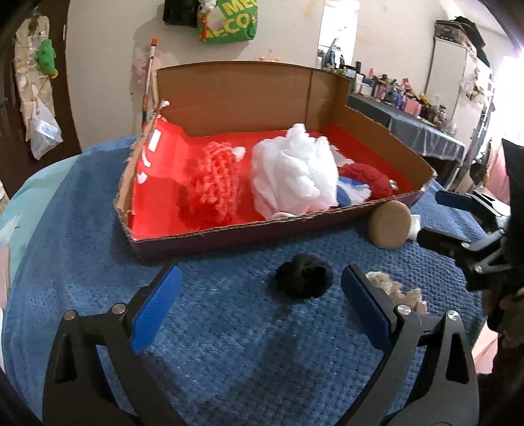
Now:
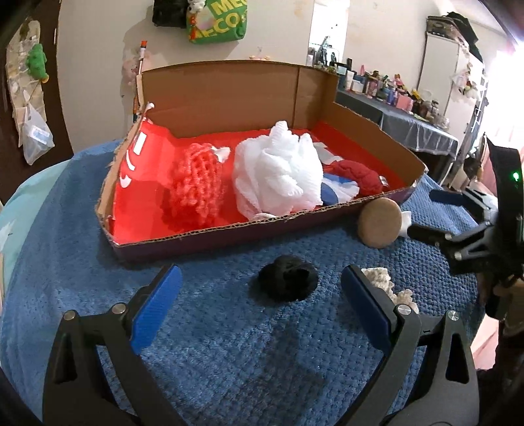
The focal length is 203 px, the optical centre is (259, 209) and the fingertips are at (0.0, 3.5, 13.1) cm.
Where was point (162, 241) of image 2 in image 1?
[183, 237]
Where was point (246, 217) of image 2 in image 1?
[264, 216]
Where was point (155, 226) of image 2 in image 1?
[172, 223]
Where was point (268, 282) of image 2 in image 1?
[286, 280]
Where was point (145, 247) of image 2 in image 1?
[164, 243]
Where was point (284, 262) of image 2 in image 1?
[302, 260]
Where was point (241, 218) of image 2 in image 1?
[259, 217]
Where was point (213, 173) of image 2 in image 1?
[232, 172]
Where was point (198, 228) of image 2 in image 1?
[218, 225]
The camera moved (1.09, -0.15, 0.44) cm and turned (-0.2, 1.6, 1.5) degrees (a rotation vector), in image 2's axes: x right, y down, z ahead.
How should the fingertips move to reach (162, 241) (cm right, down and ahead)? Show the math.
Match in image 1: (183, 237)
Lens distortion: too large to triangulate
Estimated depth ≈ 12.9 cm
Right of the camera ≈ -6.8 cm
Down from the camera ≈ 2.3 cm
Offset = (right, down, depth) - fingertips = (-6.8, 2.3, 12.9) - (0.0, 3.5, 13.1) = (-6.8, -1.2, -0.2) cm
Would the fingertips close on that exact spot? no
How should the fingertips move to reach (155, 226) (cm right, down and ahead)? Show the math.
Match in image 1: (172, 223)
Lens distortion: too large to triangulate
Estimated depth ≈ 17.2 cm
Right of the camera ≈ -9.8 cm
Down from the camera ≈ 1.6 cm
Offset = (right, down, depth) - fingertips = (-9.8, 1.6, 17.2) - (0.0, 3.5, 13.1) = (-9.8, -1.9, 4.1) cm
Would the fingertips close on that exact spot? no
